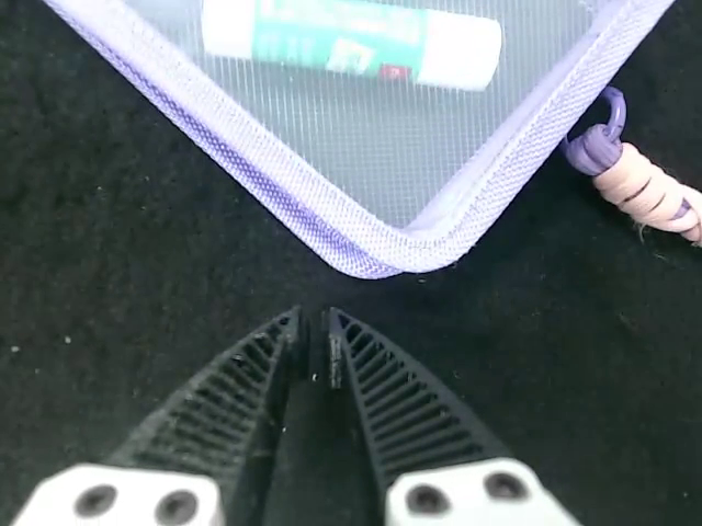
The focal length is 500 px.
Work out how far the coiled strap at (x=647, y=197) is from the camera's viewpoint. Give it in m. About 0.175 metres.
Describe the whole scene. A mesh pouch with light purple edging lies on a black surface, with a white and green tube showing at the top. To the right is a purple loop with a pinkish cord wrapped around it. Two black ribbed gripper fingers with white mounts reach in from the bottom.
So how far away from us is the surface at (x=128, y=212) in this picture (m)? About 0.163 metres.
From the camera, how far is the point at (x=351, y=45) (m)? About 0.167 metres.
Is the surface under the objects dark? Yes, the surface is black.
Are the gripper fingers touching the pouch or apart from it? The gripper fingers are apart from the pouch, with a gap in between.
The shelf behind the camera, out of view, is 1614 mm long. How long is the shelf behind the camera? 1614 mm
